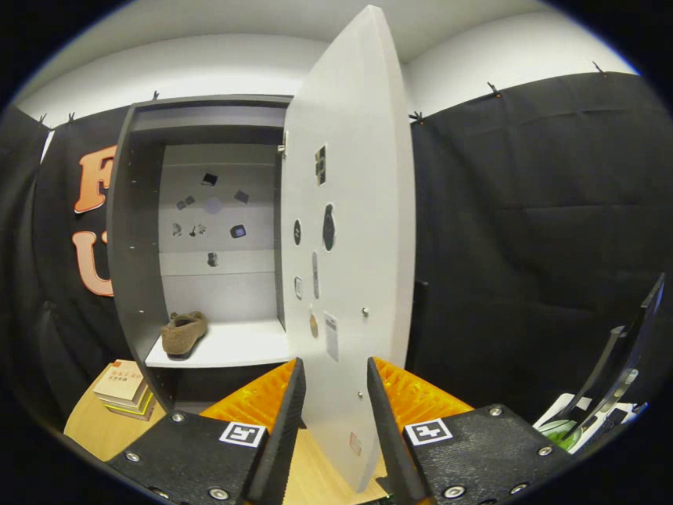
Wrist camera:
Q1. What's the distance from my viewpoint to the spot at pixel <447, 402>?
A: 0.16 meters B: 0.08 meters
A1. B: 0.08 meters

Q2. Need depth of the cabinet shelf at <232, 348> from the camera.
A: 0.51 meters B: 0.79 meters C: 1.22 meters
A2. A: 0.51 meters

Q3. Measure how far the spot at pixel <514, 198> and the cabinet shelf at <232, 348> are from each other.
A: 0.64 meters B: 0.97 meters
A3. B: 0.97 meters

Q4. What's the distance to the spot at pixel <550, 245> from the camera position?
A: 0.32 meters B: 0.59 meters
A4. B: 0.59 meters

